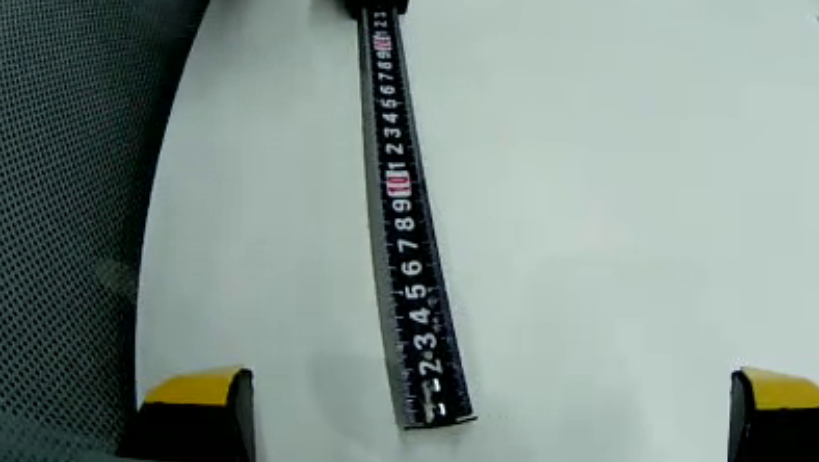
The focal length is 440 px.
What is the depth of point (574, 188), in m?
0.208
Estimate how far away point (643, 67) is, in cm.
26.2
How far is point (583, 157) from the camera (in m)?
0.219
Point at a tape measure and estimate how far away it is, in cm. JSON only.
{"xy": [431, 392], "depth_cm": 13.9}
